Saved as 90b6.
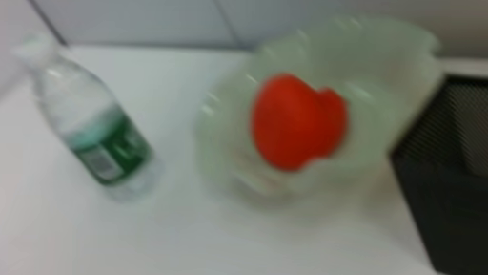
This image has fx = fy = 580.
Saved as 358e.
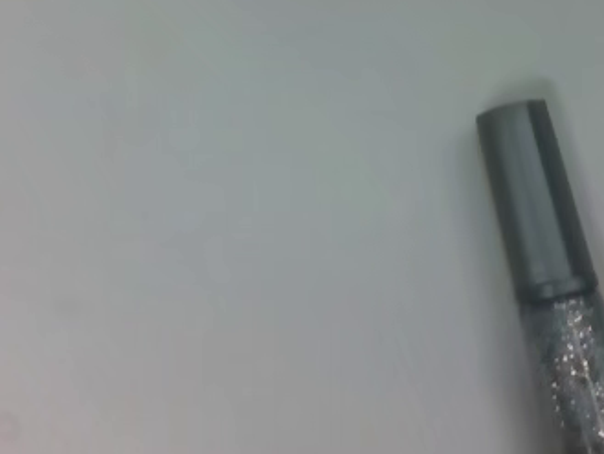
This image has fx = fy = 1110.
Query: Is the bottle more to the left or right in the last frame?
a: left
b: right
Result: b
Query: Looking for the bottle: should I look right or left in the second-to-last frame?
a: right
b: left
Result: b
